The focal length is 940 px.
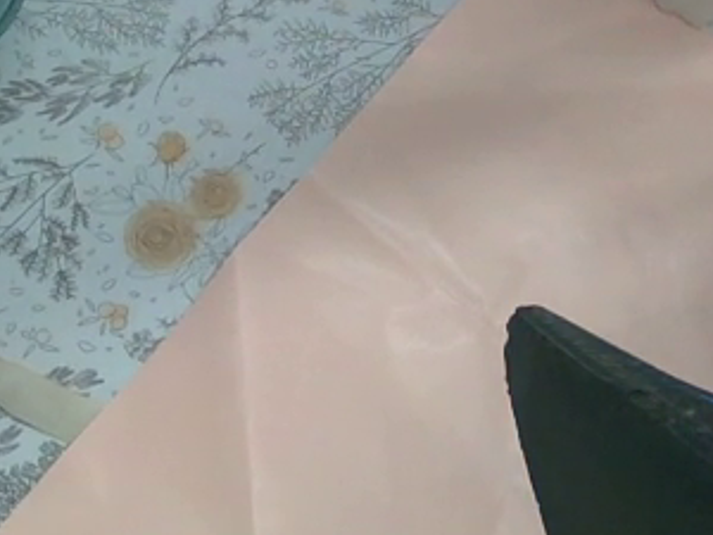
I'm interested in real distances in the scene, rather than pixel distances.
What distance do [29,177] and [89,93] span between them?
0.206 ft

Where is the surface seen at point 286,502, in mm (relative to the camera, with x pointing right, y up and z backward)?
(-37, -121, -490)

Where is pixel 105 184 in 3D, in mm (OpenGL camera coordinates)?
(-144, 48, -521)

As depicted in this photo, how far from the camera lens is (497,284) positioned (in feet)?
1.81

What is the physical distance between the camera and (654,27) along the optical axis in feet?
2.07

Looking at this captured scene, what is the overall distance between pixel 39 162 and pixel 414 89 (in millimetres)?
232

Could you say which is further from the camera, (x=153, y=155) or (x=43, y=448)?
(x=153, y=155)

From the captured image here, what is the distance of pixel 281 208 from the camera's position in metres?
0.54

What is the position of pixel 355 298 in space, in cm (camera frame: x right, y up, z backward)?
(-0.2, -1.7, -53.2)

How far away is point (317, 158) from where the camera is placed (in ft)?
1.81

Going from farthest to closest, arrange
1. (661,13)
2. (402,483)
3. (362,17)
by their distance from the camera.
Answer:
(661,13)
(362,17)
(402,483)

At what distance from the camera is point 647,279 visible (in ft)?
1.88

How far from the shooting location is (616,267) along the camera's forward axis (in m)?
0.57

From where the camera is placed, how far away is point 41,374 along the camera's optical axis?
48.4 centimetres

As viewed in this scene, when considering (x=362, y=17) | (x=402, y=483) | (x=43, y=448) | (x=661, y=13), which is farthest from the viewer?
(x=661, y=13)

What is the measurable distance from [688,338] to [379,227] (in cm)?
18.9

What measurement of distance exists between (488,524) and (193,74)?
0.997 ft

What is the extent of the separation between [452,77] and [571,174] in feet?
0.31

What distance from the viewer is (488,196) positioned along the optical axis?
1.861ft

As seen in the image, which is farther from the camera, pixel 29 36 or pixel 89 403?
pixel 29 36

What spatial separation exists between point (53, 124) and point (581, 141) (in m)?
0.32

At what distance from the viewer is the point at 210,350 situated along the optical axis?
50.5 centimetres

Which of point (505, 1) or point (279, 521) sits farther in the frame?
point (505, 1)
